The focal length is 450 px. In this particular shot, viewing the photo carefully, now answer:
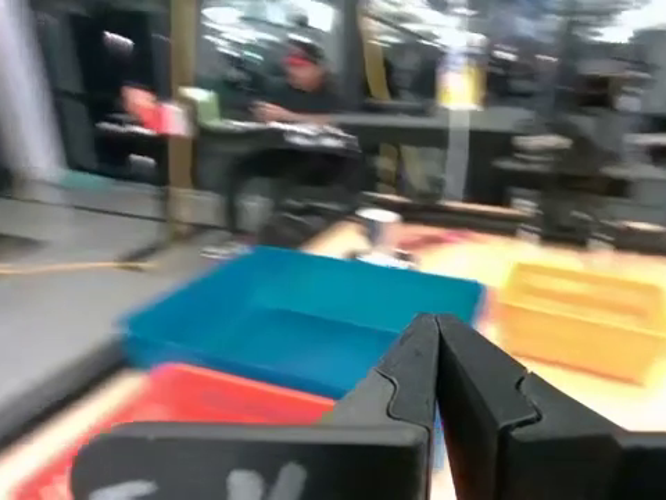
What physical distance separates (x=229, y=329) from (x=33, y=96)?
446.7cm

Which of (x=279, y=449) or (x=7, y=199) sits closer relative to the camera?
(x=279, y=449)

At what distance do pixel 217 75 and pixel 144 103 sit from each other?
0.977 m

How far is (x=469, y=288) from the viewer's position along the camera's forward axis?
15.78 inches

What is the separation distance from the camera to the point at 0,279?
2596 millimetres

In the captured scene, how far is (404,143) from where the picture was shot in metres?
1.092

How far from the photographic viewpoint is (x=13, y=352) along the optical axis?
6.338ft

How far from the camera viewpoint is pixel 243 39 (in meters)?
3.195

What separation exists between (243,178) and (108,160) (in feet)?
6.676

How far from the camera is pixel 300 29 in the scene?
304.3 cm

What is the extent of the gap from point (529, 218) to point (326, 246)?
0.341 metres

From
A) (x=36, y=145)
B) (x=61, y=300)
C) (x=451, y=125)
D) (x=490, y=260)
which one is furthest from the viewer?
(x=36, y=145)

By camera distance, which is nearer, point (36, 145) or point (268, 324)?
point (268, 324)

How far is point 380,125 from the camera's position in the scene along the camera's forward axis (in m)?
1.099

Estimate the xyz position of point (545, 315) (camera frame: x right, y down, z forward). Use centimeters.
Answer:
(18.2, 5.6, 36.5)

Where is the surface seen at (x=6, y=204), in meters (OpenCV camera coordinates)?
(-2.640, -0.366, 3.939)

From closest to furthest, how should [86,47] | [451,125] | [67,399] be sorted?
1. [67,399]
2. [451,125]
3. [86,47]

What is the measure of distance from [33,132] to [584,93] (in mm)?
4622

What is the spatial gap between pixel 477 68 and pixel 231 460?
140.0 cm

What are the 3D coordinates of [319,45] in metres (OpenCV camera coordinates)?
(-0.069, -1.164, 2.583)

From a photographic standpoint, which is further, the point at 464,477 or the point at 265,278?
the point at 265,278

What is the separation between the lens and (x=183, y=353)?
315 millimetres

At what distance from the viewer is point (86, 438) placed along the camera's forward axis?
251mm
